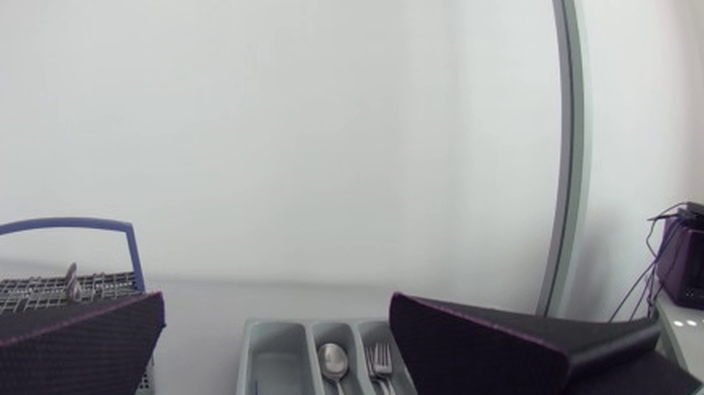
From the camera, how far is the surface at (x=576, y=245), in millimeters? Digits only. 613
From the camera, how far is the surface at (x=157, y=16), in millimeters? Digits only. 661
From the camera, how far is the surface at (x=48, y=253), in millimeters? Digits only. 677
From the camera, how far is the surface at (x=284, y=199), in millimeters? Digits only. 766
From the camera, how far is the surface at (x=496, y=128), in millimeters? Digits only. 832
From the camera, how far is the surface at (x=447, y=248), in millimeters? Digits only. 848
